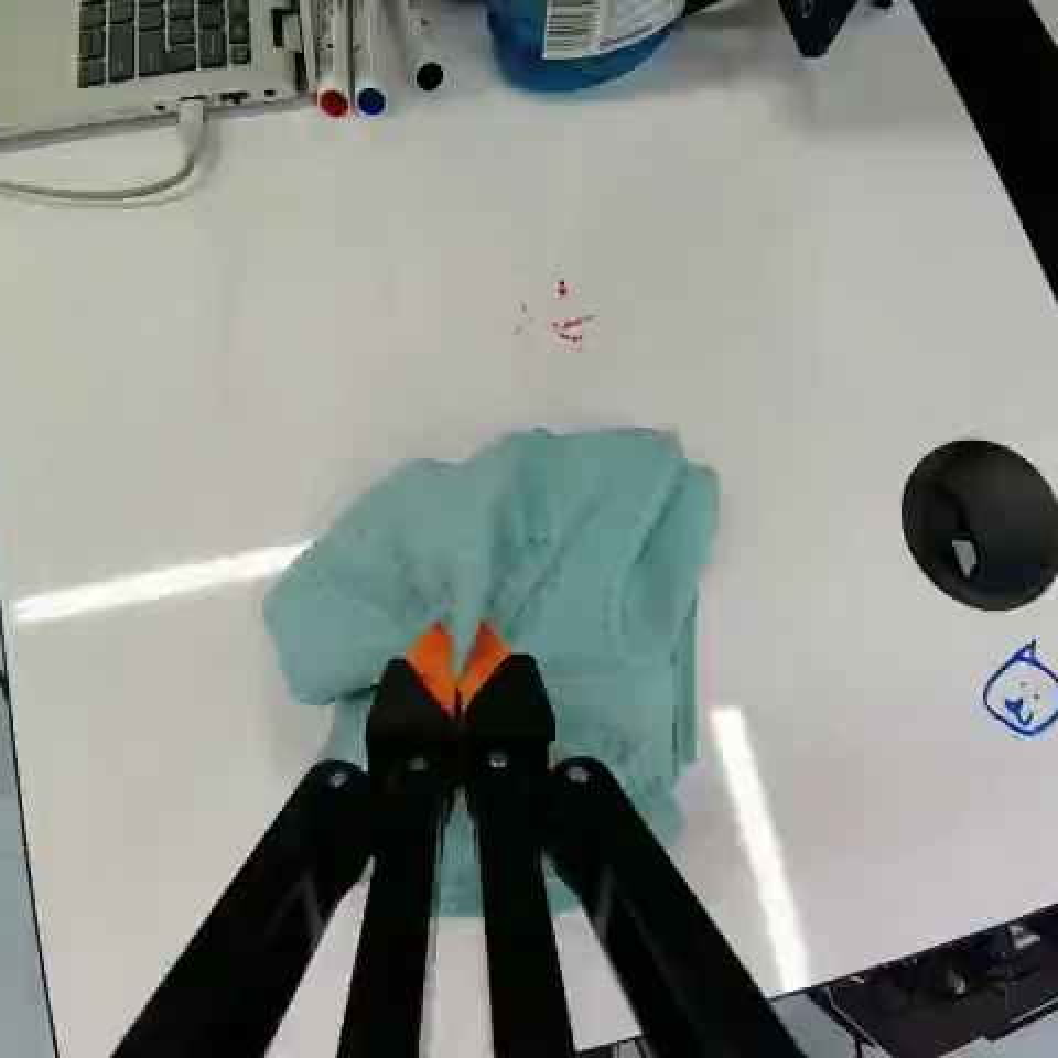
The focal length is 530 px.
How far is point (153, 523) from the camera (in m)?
0.27
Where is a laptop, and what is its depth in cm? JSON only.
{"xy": [16, 67], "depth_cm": 30.1}
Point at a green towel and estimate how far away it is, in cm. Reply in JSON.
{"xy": [589, 545], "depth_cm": 21.2}
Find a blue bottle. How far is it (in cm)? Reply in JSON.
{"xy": [556, 45], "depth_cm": 28.0}
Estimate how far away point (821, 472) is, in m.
0.28
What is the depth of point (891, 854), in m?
0.24
